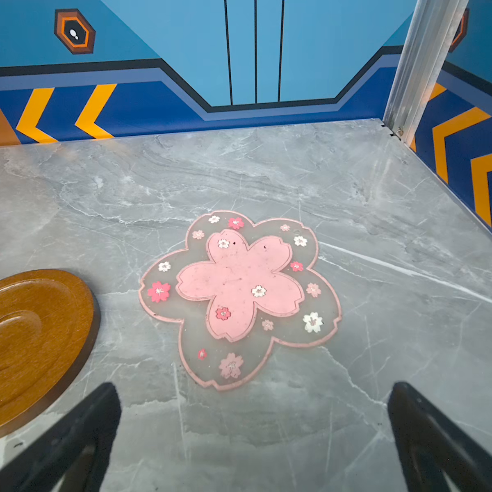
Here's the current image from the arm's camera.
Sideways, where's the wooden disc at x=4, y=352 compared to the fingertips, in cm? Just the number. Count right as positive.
-17.0
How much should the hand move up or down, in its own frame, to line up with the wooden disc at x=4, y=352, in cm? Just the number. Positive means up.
-5.9
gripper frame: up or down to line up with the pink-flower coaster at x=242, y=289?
down
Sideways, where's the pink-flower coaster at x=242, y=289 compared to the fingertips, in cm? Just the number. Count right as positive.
-1.1
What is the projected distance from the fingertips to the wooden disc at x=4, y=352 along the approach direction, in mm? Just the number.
71
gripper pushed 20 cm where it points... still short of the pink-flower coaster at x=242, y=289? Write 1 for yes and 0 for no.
0
